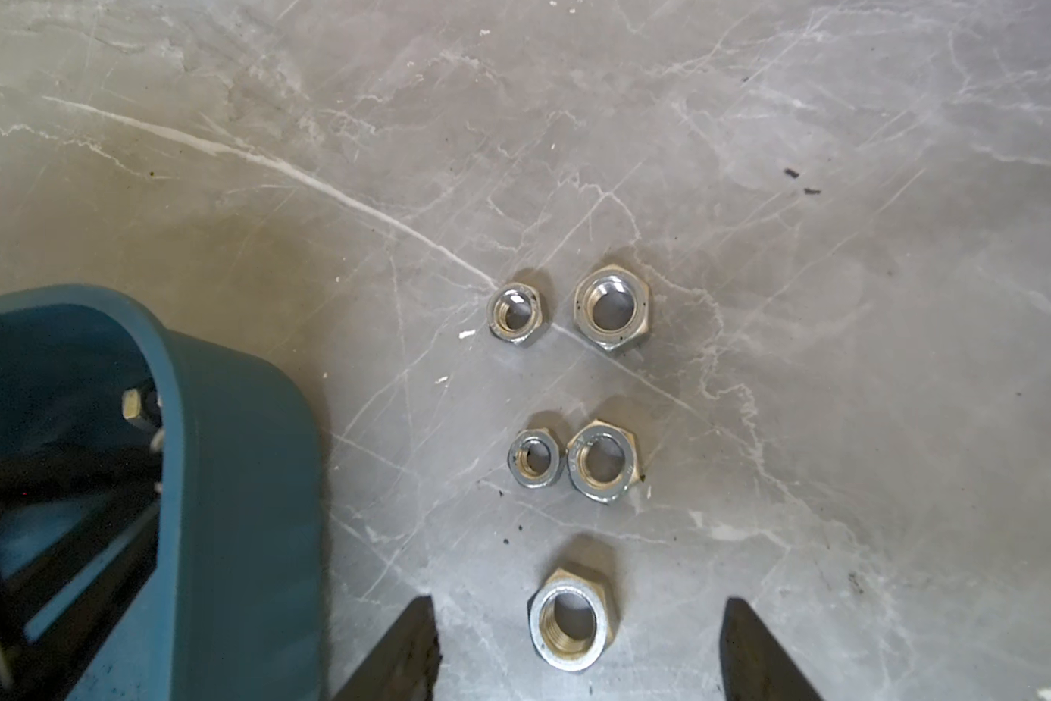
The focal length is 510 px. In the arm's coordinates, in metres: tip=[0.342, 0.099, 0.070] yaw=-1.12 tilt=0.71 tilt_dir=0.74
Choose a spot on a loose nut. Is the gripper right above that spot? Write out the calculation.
Loose nut: pixel (571, 624)
Spot straight below the gripper: (622, 558)
Offset right in the image ~ -0.015 m
Offset up in the image ~ -0.019 m
Image right, in the arm's axes = (cos(yaw), sin(yaw)) = (cos(-1.12), sin(-1.12)) = (0.436, -0.900)
Image up, in the arm's axes = (-sin(yaw), cos(yaw)) = (0.900, 0.436)
Move = offset right * image right + offset up * image up = -0.015 * (0.436, -0.900) + (-0.019) * (0.900, 0.436) = (-0.024, 0.005) m
Goal = tip + move = (0.342, 0.099) + (-0.024, 0.005) = (0.318, 0.104) m
Length of the move = sqrt((-0.024)**2 + 0.005**2) = 0.025 m
Lined up (within 0.02 m)? 0.025 >= 0.02, so no
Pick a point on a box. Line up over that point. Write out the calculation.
Box: pixel (236, 466)
Spot straight below the gripper: (622, 558)
Offset right in the image ~ -0.097 m
Offset up in the image ~ 0.025 m
Image right, in the arm's axes = (cos(yaw), sin(yaw)) = (cos(-1.12), sin(-1.12)) = (0.436, -0.900)
Image up, in the arm's axes = (-sin(yaw), cos(yaw)) = (0.900, 0.436)
Move = offset right * image right + offset up * image up = -0.097 * (0.436, -0.900) + 0.025 * (0.900, 0.436) = (-0.020, 0.098) m
Goal = tip + move = (0.342, 0.099) + (-0.020, 0.098) = (0.322, 0.197) m
Length of the move = sqrt((-0.020)**2 + 0.098**2) = 0.100 m
Lined up before moving (within 0.02 m)? 0.100 >= 0.02, so no
